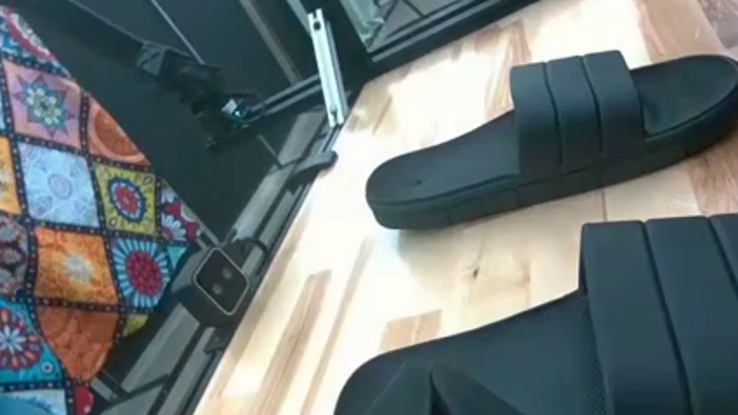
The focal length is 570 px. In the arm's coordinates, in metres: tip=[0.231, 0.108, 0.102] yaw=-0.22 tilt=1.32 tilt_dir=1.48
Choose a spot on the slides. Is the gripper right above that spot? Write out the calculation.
Slides: at (721, 332)
Where the gripper would land: below the picture
Error right in the picture ~ 0.069 m
Error up in the picture ~ 0.050 m
Picture right, in the arm's axes = (cos(yaw), sin(yaw)) = (cos(-0.22), sin(-0.22)) = (0.976, -0.218)
Picture up, in the arm's axes = (-sin(yaw), cos(yaw)) = (0.218, 0.976)
Move = error right * picture right + error up * picture up = 0.069 * (0.976, -0.218) + 0.050 * (0.218, 0.976) = (0.078, 0.034) m
Goal = tip + move = (0.231, 0.108) + (0.078, 0.034) = (0.309, 0.142) m
Distance to move = sqrt(0.078**2 + 0.034**2) = 0.085 m
Lined up (within 0.02 m)? 0.085 >= 0.02, so no
